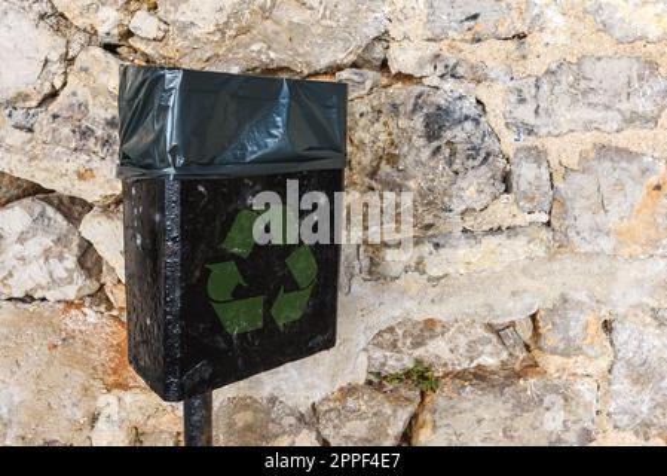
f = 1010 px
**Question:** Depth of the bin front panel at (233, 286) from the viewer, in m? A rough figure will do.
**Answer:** 1.47

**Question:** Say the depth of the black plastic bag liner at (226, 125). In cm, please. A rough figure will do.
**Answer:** 143

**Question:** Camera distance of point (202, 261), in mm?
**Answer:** 1425

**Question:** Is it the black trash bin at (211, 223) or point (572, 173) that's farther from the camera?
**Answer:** point (572, 173)

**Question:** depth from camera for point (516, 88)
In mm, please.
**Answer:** 1679

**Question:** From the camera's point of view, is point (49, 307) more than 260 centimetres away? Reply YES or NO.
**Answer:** NO

